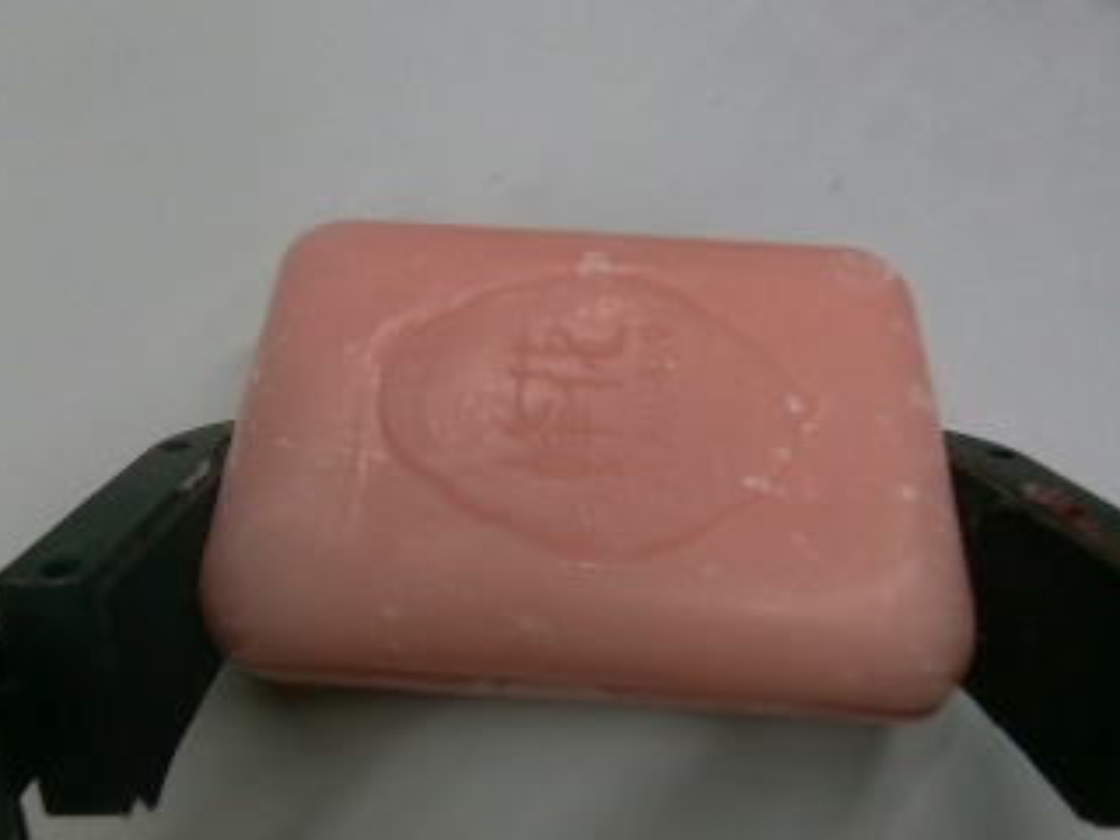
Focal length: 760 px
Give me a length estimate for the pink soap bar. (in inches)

2.7

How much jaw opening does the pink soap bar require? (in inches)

1.9

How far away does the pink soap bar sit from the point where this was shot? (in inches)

2.8

